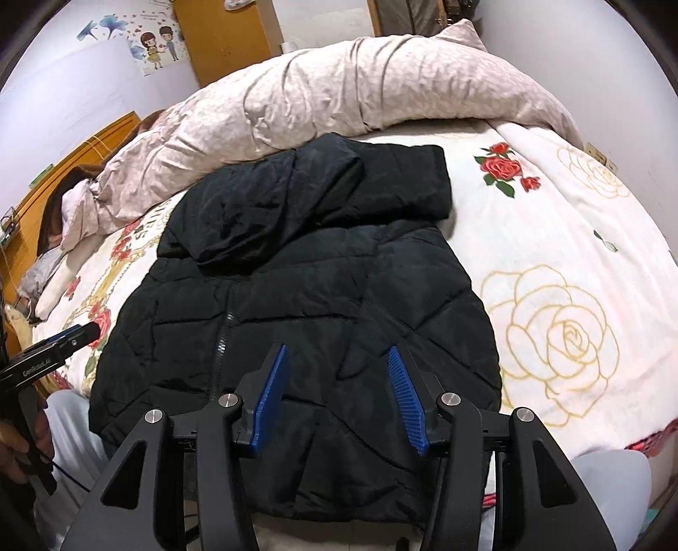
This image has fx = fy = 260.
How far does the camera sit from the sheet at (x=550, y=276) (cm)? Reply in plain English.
The camera is separated from the sheet at (x=550, y=276) by 22.9 cm.
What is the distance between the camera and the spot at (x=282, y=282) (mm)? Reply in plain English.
From the viewpoint of this photo, the spot at (x=282, y=282) is 279 mm away.
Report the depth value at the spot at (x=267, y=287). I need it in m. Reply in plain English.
Relative to the camera, the spot at (x=267, y=287) sits at a depth of 0.281 m.
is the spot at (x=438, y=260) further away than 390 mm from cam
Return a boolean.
False
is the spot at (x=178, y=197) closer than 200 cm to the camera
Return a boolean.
True
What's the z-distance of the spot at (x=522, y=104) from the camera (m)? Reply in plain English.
Measured from the camera, the spot at (x=522, y=104) is 0.376 m away.
